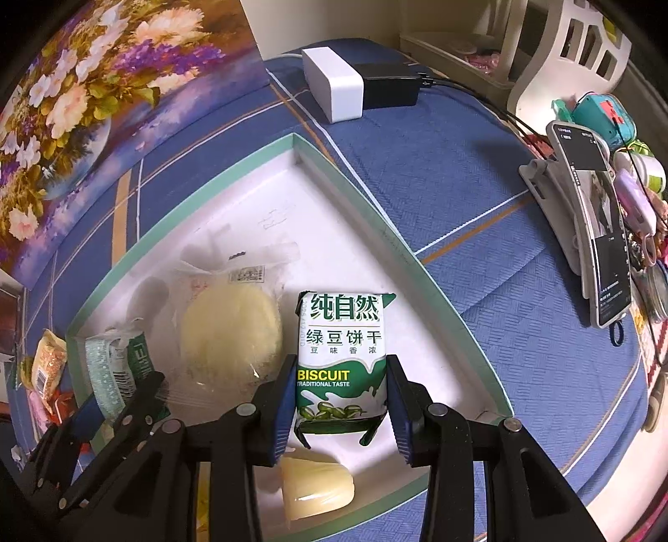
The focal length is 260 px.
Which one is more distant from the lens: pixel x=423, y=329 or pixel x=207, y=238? pixel x=207, y=238
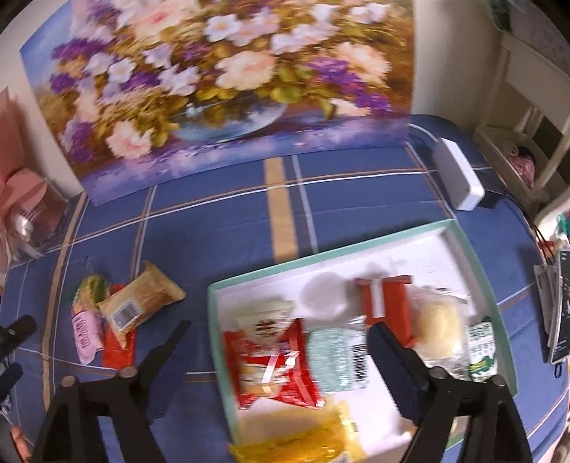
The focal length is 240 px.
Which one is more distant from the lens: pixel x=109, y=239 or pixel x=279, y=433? pixel x=109, y=239
